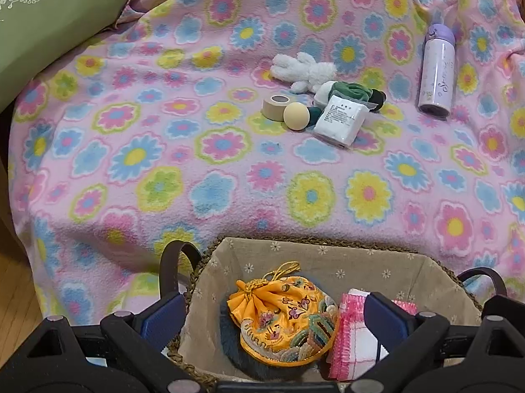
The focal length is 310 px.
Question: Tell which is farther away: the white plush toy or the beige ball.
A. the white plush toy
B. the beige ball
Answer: A

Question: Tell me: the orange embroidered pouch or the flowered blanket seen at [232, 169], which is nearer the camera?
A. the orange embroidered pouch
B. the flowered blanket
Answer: A

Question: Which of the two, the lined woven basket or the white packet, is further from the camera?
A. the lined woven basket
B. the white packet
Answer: B

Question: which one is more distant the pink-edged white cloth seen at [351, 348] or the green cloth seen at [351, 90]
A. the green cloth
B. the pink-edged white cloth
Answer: A

